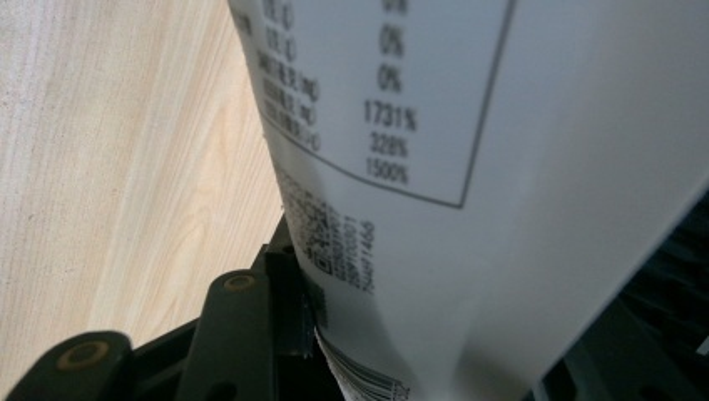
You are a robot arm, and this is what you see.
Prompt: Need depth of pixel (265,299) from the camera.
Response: 7.0 centimetres

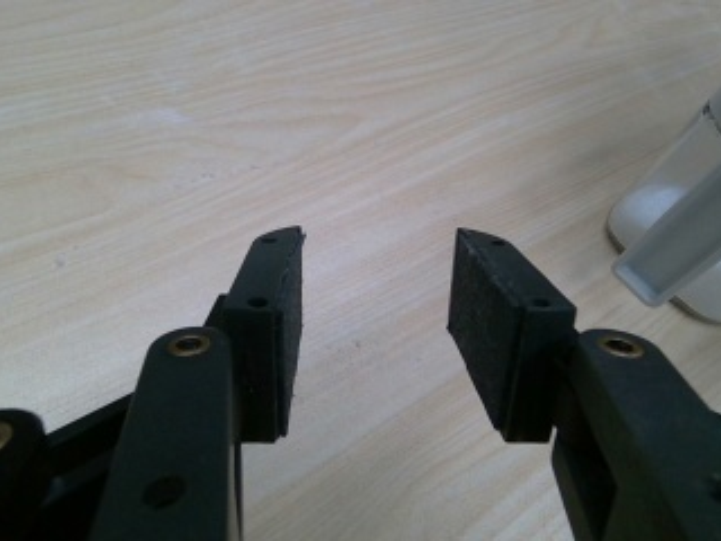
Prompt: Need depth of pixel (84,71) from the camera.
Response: 22.7 centimetres

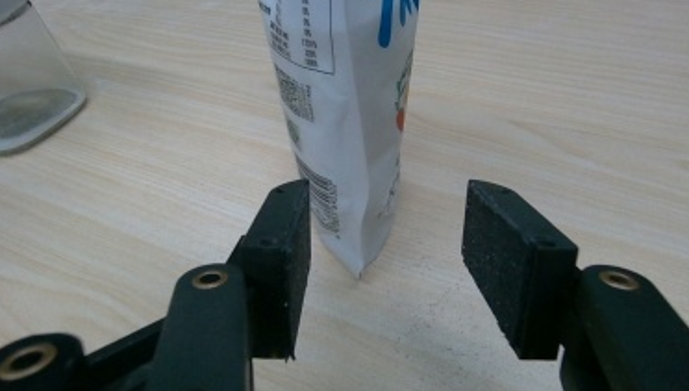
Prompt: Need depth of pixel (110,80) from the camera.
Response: 29.1 centimetres

